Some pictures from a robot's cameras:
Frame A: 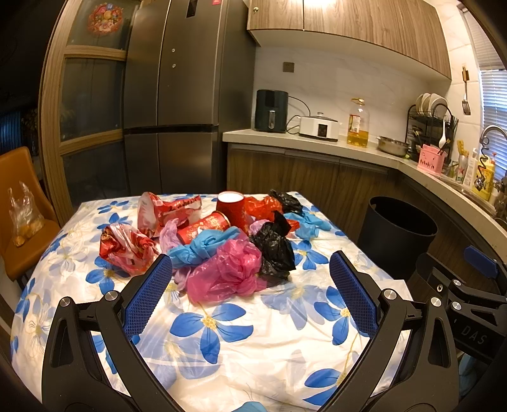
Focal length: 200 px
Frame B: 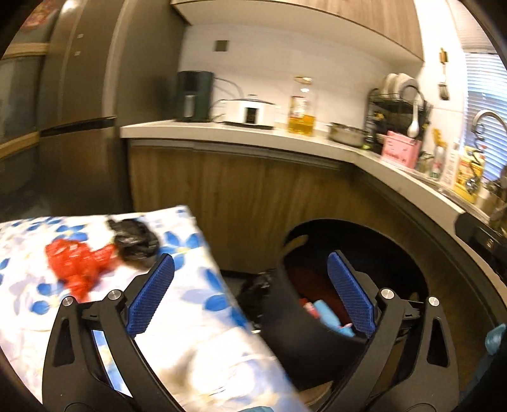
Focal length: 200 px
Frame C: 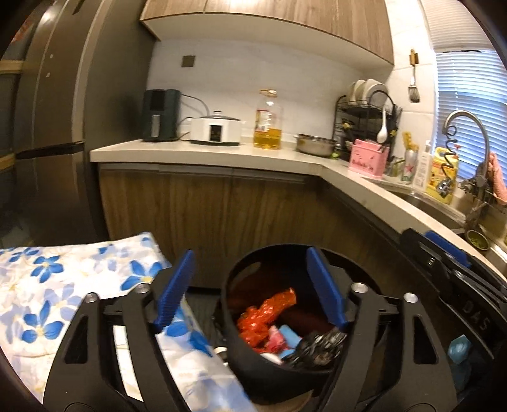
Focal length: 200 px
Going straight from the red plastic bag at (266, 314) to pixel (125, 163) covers 73.6 centimeters.
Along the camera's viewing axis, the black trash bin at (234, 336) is 15.6 centimeters out.
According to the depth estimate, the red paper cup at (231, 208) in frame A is 35.4 centimeters from the camera.
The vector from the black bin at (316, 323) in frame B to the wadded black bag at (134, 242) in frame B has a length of 24.9 centimeters.
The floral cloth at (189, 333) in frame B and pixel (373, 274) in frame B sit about 30.3 centimeters from each other.
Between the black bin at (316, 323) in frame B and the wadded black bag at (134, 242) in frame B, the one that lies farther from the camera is the wadded black bag.
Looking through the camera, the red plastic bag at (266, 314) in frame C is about 30.2 centimeters away.
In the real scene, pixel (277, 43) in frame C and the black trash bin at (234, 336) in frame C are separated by 143.8 centimeters, point to point.
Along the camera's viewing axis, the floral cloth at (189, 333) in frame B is 17.1 centimeters out.
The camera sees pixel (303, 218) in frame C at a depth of 81.3 centimeters.
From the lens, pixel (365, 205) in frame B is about 59.3 centimeters away.
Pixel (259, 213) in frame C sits 79.1 centimeters from the camera.
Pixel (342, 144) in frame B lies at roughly 96.4 centimeters from the camera.
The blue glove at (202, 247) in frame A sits 26.5 centimeters from the camera.
